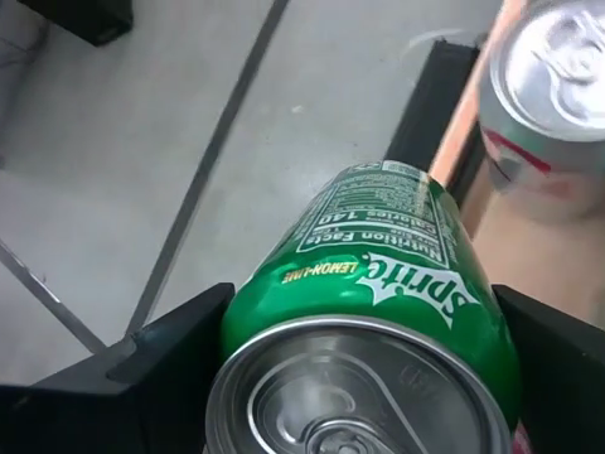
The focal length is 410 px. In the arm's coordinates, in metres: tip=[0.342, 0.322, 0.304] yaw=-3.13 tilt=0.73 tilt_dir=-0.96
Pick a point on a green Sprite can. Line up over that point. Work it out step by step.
Green Sprite can: pixel (382, 303)
Going straight down, the gripper lands at: (360, 301)
Gap right in the picture ≈ 0.019 m
Gap up in the picture ≈ -0.003 m
Picture right, in the arm's axes = (cos(yaw), sin(yaw)) = (cos(-3.13), sin(-3.13)) = (-1.000, -0.012)
Picture up, in the arm's axes = (-sin(yaw), cos(yaw)) = (0.012, -1.000)
Move = gap right × picture right + gap up × picture up = 0.019 × (-1.000, -0.012) + (-0.003) × (0.012, -1.000) = (-0.019, 0.003) m
New position = tip + move = (0.342, 0.322) + (-0.019, 0.003) = (0.323, 0.325) m
Distance to move = √((-0.019)² + 0.003²) = 0.019 m
Lined up already (within 0.02 m)? 0.019 < 0.02, so yes
